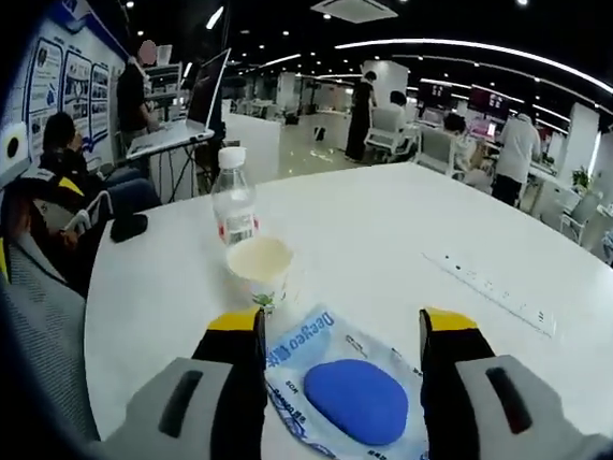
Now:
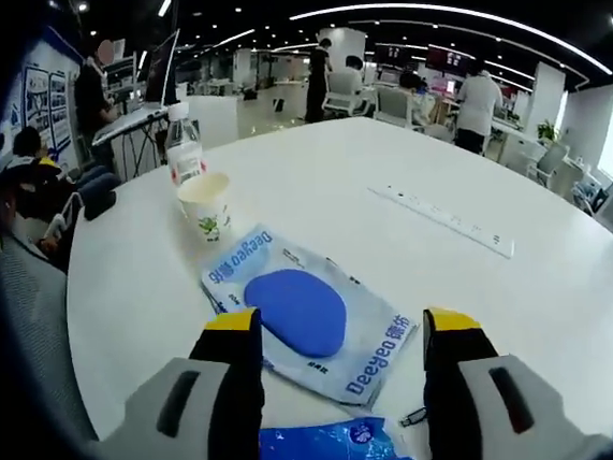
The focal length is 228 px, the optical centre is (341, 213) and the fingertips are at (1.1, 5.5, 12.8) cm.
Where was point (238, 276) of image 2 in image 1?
[296, 362]
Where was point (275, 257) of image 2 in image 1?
[337, 343]
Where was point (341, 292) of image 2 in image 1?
[404, 385]
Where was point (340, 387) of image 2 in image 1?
out of view
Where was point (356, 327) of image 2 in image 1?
[417, 418]
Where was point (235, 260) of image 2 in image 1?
[293, 344]
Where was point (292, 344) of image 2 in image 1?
[353, 434]
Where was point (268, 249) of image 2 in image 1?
[330, 334]
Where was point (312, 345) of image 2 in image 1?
[373, 434]
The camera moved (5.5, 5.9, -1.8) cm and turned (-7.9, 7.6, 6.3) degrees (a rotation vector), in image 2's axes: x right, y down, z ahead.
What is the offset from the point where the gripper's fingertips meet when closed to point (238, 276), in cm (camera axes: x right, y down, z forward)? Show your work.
Match in image 1: (296, 362)
Lens distortion: too large to triangulate
Estimated depth ≈ 22.5 cm
Right of the camera ≈ -11.3 cm
Down from the camera ≈ 7.0 cm
Offset = (right, down, depth) - fingertips = (-11.3, 7.0, 22.5) - (1.1, 5.5, 12.8) = (-12.4, 1.5, 9.7) cm
Between the fingers? no
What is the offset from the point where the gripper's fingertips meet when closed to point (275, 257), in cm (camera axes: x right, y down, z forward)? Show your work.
Match in image 1: (337, 343)
Lens distortion: too large to triangulate
Estimated depth ≈ 25.0 cm
Right of the camera ≈ -7.6 cm
Down from the camera ≈ 5.0 cm
Offset = (right, down, depth) - fingertips = (-7.6, 5.0, 25.0) - (1.1, 5.5, 12.8) = (-8.7, -0.5, 12.2) cm
Between the fingers? no
